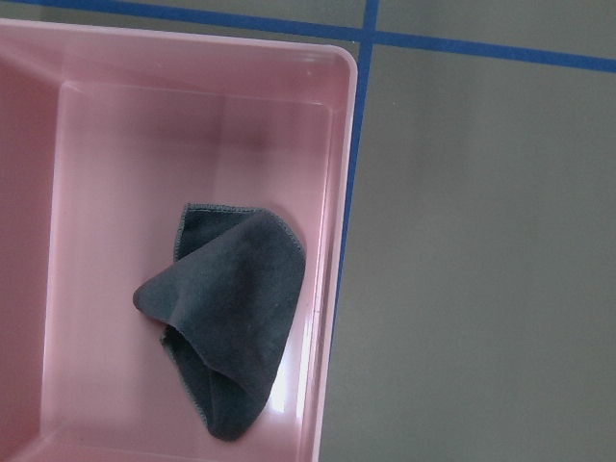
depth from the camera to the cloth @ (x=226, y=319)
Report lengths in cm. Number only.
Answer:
32.2
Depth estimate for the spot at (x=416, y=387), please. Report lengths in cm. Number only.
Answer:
37.2
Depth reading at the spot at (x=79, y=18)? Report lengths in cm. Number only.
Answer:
35.7
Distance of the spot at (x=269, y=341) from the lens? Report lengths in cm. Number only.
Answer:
35.3
